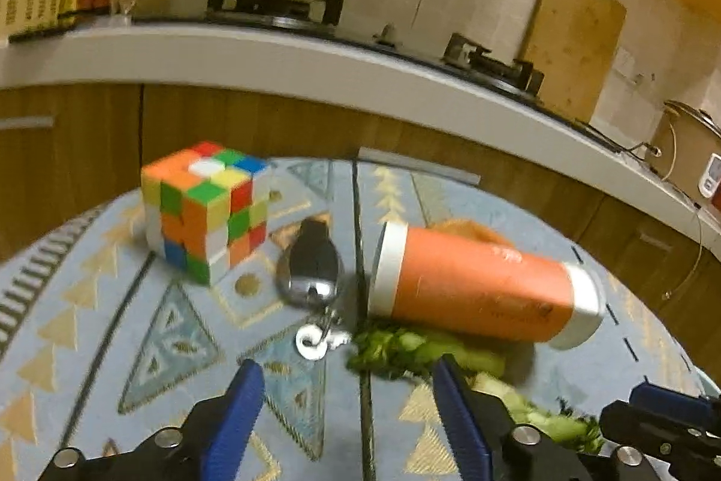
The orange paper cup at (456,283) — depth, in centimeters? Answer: It's roughly 17.0 cm from the lens.
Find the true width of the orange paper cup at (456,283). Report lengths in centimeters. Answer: Around 4.6 cm, I'd say.
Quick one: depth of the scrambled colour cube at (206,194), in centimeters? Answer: Maybe 16.8 cm.
